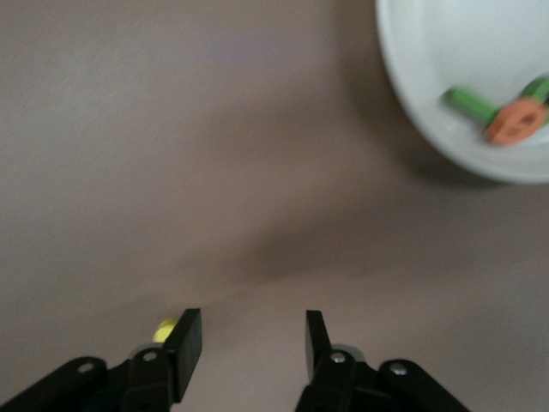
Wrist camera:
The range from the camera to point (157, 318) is 0.22 m.
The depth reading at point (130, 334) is 0.22 m.
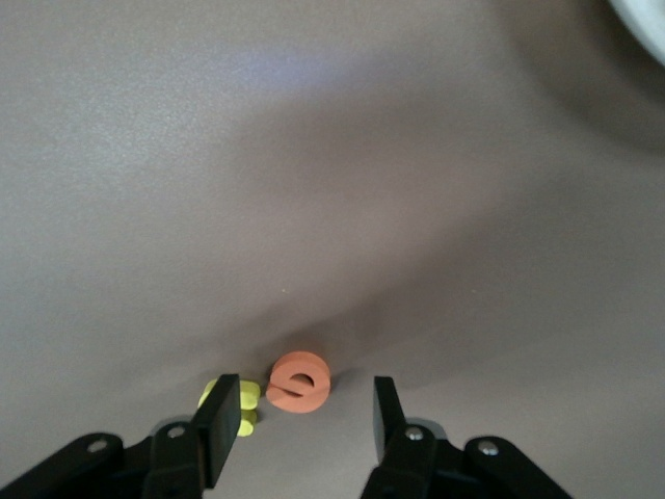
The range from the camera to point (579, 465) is 0.19 m.
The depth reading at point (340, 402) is 0.18 m.
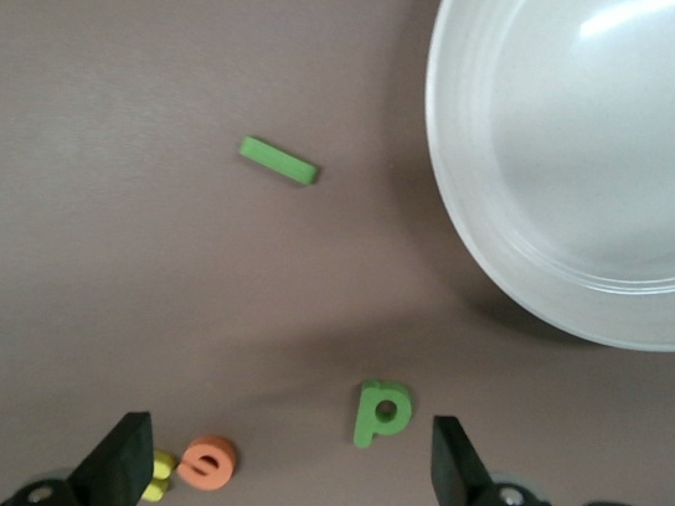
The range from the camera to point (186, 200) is 0.21 m.
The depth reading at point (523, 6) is 0.18 m.
